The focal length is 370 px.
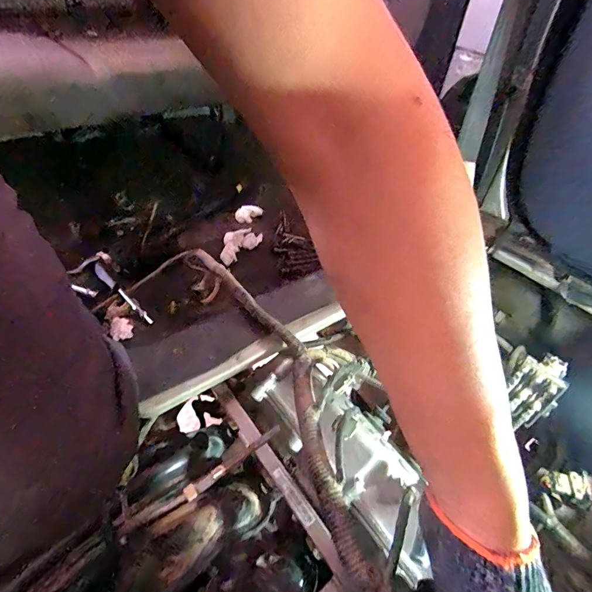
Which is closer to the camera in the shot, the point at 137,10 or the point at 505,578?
the point at 505,578

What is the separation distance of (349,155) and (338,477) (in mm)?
245

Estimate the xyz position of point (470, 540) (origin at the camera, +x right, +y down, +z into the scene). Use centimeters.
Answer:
(9.7, 13.6, 20.4)

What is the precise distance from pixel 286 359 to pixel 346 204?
30.8 cm

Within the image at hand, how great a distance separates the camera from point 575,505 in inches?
15.83

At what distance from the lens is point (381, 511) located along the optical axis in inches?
14.48

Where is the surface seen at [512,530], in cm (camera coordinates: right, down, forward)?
(11.7, 12.7, 19.9)

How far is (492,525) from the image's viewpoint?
20.2cm

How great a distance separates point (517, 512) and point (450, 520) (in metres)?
0.036

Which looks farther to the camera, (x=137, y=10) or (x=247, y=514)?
(x=137, y=10)

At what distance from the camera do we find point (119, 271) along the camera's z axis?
2.129 ft

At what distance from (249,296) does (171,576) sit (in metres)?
0.279

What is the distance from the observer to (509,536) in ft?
0.651

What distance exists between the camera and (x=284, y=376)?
1.558 feet

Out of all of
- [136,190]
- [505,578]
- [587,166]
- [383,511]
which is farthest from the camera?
[136,190]

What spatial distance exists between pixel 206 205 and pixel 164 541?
0.622m

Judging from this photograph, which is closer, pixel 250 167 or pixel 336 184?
pixel 336 184

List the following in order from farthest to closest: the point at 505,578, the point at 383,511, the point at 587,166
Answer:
the point at 587,166
the point at 383,511
the point at 505,578

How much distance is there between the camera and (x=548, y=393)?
45.7cm

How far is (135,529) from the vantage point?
32.3cm

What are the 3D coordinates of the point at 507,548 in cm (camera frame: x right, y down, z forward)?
(11.4, 13.6, 19.7)

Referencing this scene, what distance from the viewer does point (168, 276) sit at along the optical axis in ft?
1.938

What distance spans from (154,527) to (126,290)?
358 mm
